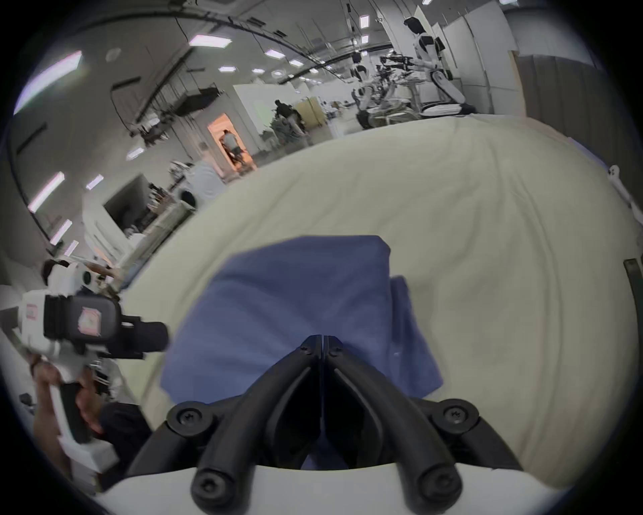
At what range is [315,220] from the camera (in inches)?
12.05

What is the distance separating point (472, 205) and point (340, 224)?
0.191 m

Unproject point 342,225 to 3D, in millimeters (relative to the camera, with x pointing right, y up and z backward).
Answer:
(30, 45, -266)

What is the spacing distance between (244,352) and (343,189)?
1.055ft

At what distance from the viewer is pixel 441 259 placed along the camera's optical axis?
0.546 ft

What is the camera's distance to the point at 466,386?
0.277 feet

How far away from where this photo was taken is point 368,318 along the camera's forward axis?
119 mm

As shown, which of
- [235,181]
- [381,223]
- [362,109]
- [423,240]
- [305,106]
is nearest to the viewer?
[423,240]

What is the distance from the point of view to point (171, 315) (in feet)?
0.930

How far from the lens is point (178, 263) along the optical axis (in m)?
0.466

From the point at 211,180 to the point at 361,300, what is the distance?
10.394 ft

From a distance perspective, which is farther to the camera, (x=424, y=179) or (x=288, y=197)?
(x=288, y=197)

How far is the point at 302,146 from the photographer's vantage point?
14.904 ft

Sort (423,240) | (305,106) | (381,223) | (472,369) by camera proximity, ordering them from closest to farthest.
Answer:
(472,369)
(423,240)
(381,223)
(305,106)

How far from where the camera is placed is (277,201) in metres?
0.445

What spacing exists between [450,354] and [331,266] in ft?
0.388

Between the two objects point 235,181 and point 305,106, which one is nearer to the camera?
point 235,181

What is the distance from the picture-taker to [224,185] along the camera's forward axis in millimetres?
2747

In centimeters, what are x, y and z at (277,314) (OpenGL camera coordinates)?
(-3.6, -4.6, -14.9)

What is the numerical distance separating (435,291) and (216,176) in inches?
129.70

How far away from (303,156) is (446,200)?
0.716m

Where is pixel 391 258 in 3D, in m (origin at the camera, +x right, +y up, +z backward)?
(0.075, -0.001, -0.193)

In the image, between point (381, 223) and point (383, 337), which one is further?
point (381, 223)
